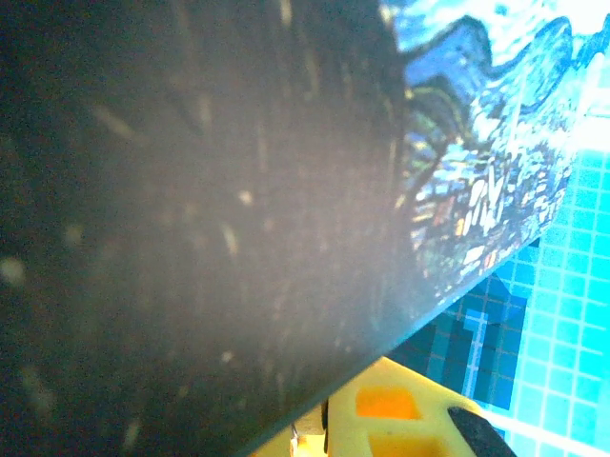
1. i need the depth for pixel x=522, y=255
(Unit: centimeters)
62.0
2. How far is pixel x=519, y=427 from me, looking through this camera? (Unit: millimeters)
549
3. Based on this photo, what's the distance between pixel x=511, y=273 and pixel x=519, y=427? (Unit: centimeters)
23.4
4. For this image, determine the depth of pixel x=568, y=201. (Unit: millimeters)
627
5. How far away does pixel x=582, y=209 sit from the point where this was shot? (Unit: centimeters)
61.8
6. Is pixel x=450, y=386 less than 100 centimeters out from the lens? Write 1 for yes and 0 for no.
1
